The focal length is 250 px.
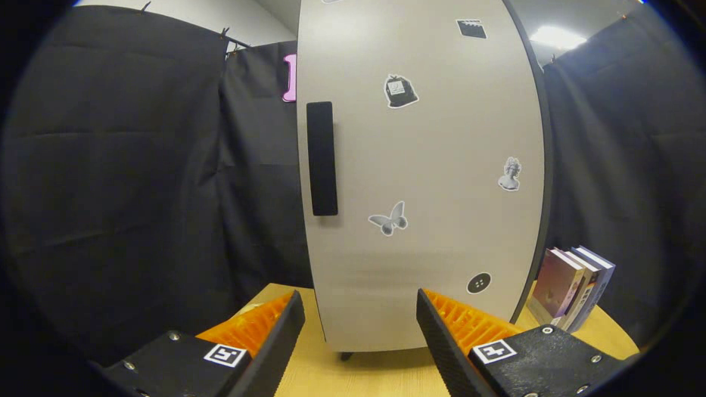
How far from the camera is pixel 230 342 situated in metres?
0.086

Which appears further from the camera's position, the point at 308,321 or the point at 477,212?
the point at 308,321

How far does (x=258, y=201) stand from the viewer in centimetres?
98.5

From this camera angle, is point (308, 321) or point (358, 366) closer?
point (358, 366)

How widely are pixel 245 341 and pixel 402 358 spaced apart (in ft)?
1.757

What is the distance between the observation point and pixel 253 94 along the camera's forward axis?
3.489ft

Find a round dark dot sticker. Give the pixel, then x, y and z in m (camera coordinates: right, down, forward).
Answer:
[479, 283], at (0.163, 0.129, 0.277)

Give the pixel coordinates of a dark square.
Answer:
(471, 29)

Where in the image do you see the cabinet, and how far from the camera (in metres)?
(421, 156), 0.246 metres

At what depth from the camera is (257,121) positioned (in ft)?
3.397

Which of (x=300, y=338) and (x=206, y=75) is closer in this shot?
(x=300, y=338)

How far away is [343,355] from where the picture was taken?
1.560 feet

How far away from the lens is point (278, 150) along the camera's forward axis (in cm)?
102.1

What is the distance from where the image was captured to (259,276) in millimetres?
995

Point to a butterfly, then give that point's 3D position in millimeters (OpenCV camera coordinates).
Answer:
(390, 221), at (40, 28, 258)

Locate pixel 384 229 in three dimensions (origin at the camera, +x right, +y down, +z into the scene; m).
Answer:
(0.033, 0.038, 0.260)

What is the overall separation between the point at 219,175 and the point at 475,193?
1.034 meters

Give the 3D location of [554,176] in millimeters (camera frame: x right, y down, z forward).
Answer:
(962, -111, 899)

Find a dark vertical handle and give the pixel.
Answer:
(322, 158)

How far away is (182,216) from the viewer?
31.77 inches

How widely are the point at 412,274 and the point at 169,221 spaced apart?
899 mm

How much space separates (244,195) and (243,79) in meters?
0.705
